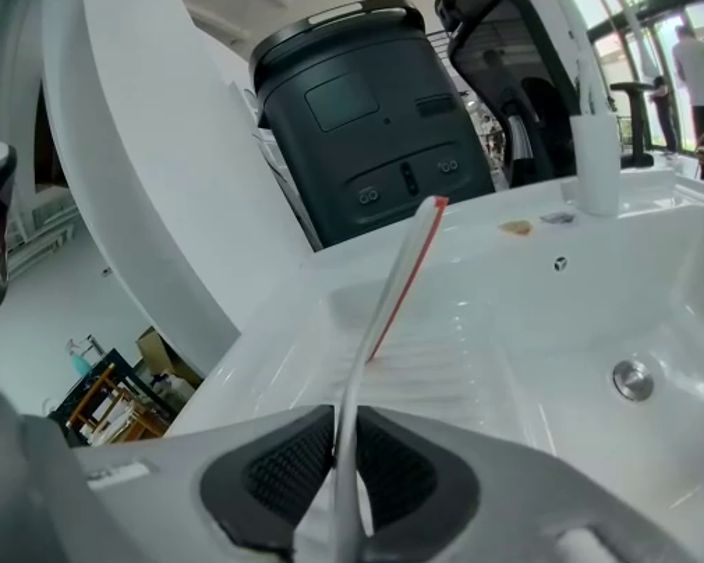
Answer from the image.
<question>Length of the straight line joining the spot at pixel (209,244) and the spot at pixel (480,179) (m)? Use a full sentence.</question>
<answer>The spot at pixel (209,244) and the spot at pixel (480,179) sit about 0.654 m from each other.</answer>
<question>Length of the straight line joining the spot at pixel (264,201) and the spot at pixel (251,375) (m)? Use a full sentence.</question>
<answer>The spot at pixel (264,201) and the spot at pixel (251,375) sit about 0.260 m from each other.</answer>
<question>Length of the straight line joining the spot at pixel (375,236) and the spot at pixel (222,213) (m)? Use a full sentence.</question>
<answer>The spot at pixel (375,236) and the spot at pixel (222,213) sit about 0.215 m from each other.</answer>
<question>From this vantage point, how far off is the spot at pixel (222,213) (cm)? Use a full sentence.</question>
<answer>Measured from the camera, the spot at pixel (222,213) is 23.2 cm away.</answer>
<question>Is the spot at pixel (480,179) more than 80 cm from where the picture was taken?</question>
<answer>No</answer>
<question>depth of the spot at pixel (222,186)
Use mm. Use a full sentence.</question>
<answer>Measured from the camera, the spot at pixel (222,186) is 239 mm away.</answer>
